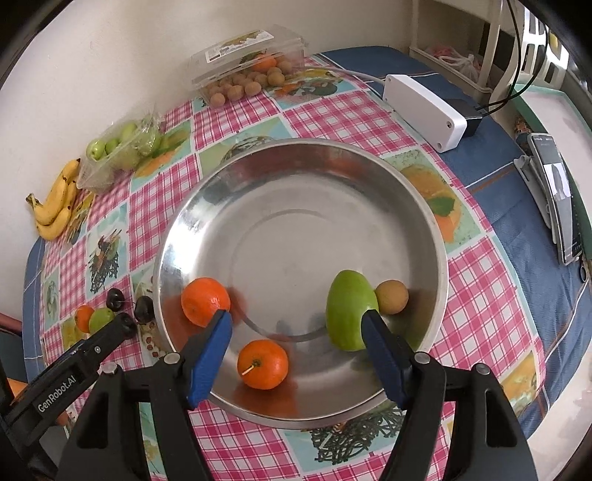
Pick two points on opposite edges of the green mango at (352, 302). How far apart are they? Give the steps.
Physical size: about 5.1 cm
Endpoints: (337, 347), (362, 274)
Size in pixels = sqrt((362 - 337)^2 + (347 - 274)^2) = 77 px
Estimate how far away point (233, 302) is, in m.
0.184
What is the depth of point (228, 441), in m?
0.139
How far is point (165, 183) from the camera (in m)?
0.249
